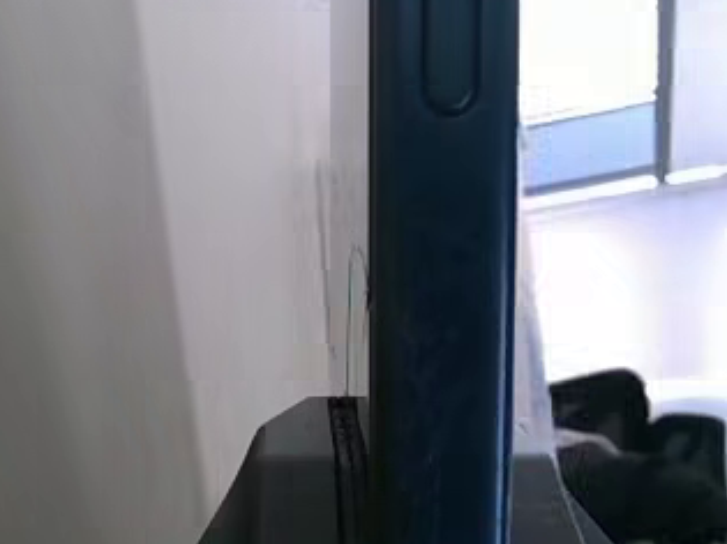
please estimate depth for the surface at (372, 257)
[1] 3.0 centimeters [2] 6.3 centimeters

2

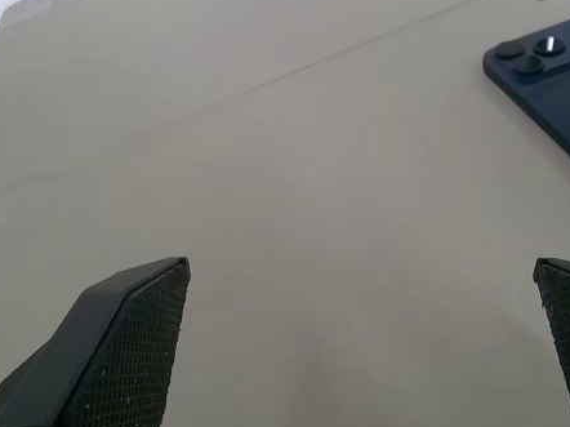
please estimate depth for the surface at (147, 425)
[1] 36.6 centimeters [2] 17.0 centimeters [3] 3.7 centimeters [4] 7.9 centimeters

4

